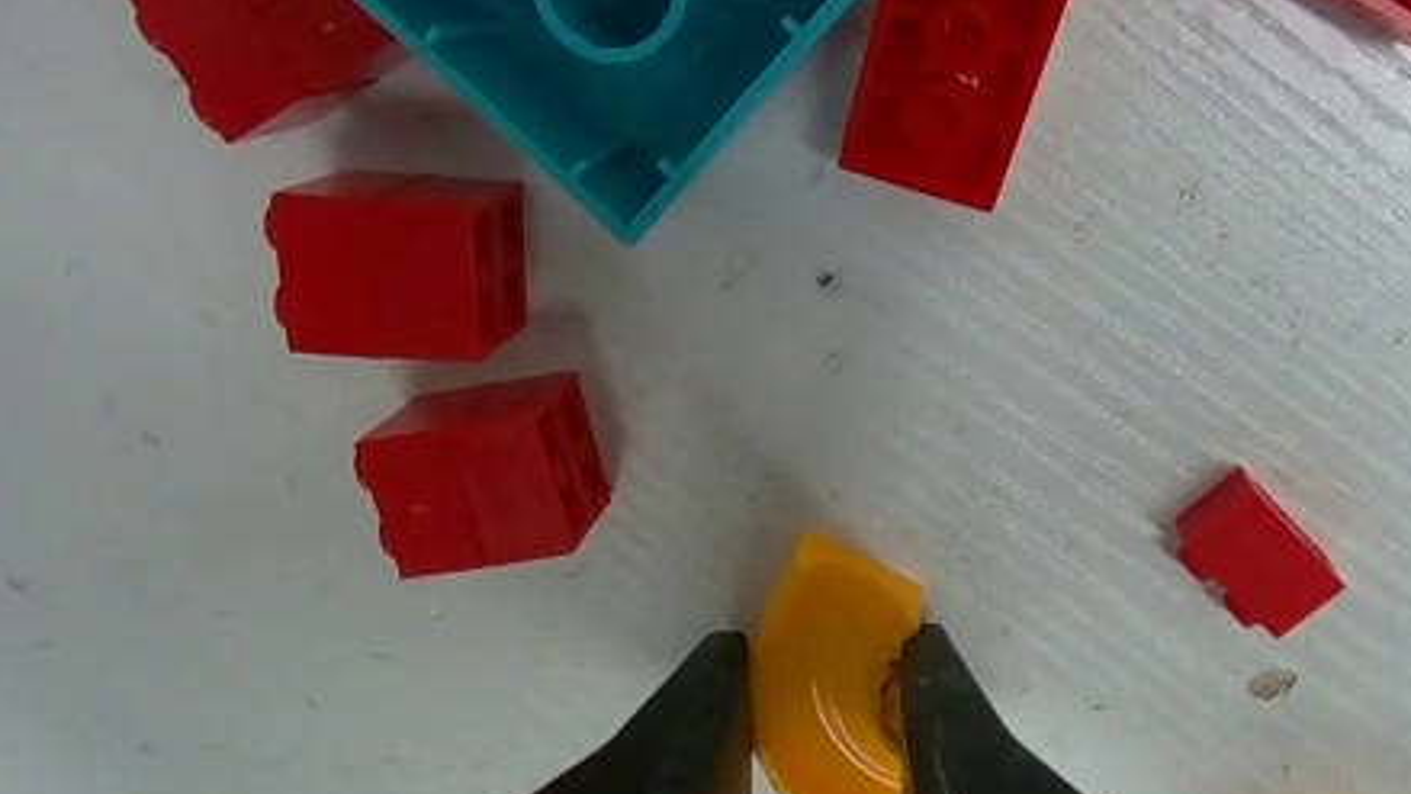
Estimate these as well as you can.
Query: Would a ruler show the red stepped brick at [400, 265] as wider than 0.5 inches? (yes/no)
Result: Yes.
